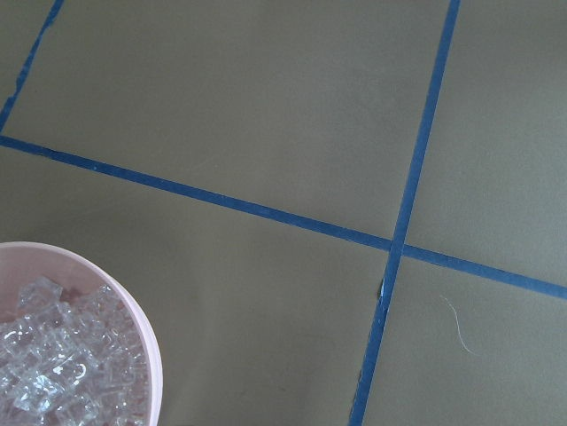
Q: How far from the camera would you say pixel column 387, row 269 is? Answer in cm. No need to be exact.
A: 35 centimetres
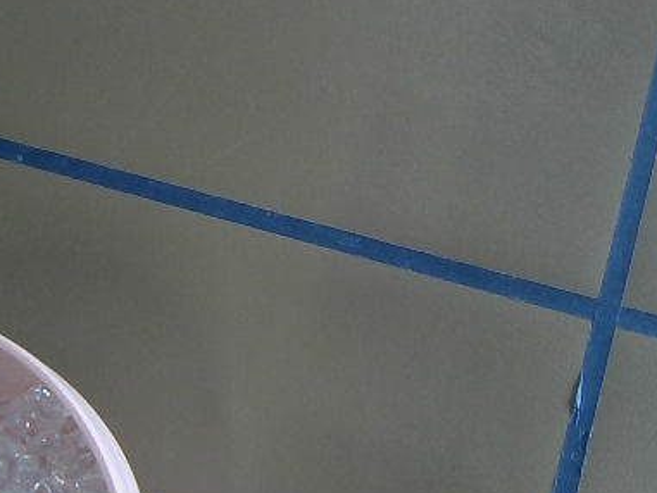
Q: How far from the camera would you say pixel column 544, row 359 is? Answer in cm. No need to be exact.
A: 35 centimetres
